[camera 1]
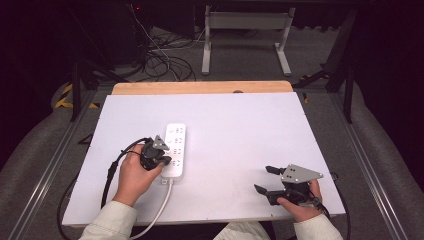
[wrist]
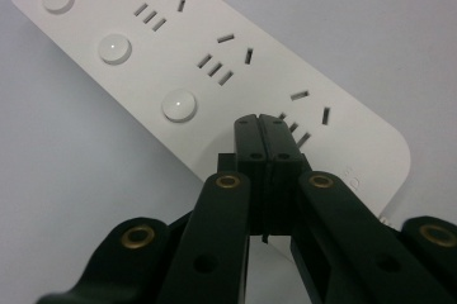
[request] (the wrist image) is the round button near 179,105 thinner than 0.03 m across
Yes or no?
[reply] yes
